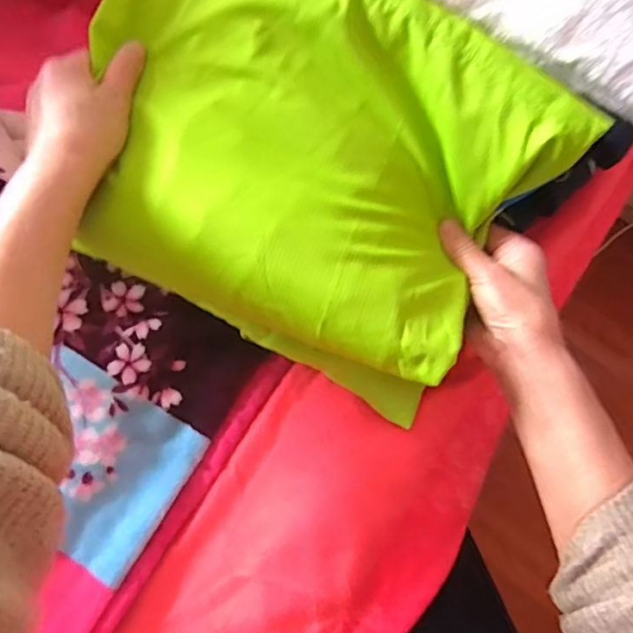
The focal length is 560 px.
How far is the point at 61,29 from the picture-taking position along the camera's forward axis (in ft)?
1.564

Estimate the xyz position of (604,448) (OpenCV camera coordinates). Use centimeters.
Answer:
(17.9, 8.2, 35.8)

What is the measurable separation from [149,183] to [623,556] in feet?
1.193

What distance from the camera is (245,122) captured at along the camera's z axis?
0.358m

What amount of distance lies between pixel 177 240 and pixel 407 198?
16.1cm

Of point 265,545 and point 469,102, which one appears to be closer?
point 469,102

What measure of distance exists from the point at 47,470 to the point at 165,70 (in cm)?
27.8

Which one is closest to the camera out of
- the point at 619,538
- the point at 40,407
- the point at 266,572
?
the point at 40,407

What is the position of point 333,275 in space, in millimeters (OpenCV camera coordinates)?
(10, -26, 345)

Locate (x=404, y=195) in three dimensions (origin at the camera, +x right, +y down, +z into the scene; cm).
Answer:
(6.1, -8.5, 38.7)

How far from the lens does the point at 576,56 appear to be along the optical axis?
0.358 metres

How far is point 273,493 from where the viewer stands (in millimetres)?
423

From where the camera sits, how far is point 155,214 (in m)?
0.339

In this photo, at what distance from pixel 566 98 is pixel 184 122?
0.247 m

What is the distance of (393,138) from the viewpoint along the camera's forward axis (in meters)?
0.384

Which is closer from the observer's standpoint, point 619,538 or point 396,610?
point 619,538

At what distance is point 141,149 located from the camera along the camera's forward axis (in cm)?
35.9

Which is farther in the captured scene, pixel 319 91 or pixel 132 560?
pixel 132 560

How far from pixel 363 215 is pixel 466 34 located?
134mm

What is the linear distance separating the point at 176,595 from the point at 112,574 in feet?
0.167

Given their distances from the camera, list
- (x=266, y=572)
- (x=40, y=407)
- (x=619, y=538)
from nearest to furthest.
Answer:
1. (x=40, y=407)
2. (x=619, y=538)
3. (x=266, y=572)

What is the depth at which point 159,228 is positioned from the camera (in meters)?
0.340

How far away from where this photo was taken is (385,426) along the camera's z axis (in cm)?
42.6
